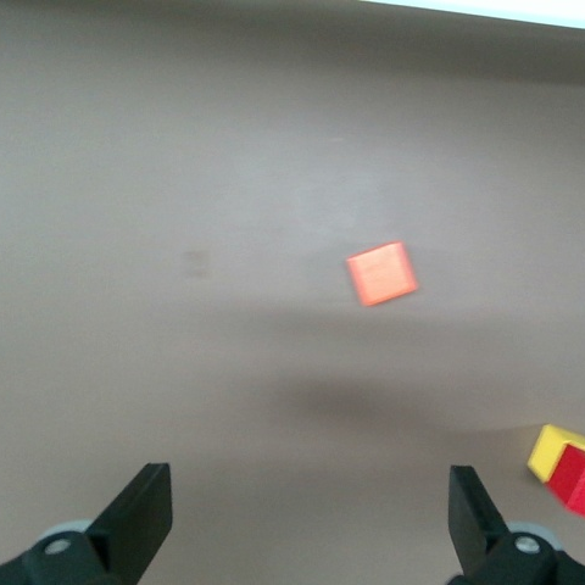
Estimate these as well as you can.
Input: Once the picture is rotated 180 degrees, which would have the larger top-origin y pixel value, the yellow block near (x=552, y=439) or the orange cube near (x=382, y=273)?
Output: the orange cube
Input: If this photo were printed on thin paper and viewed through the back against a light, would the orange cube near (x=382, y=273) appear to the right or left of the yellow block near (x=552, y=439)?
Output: right
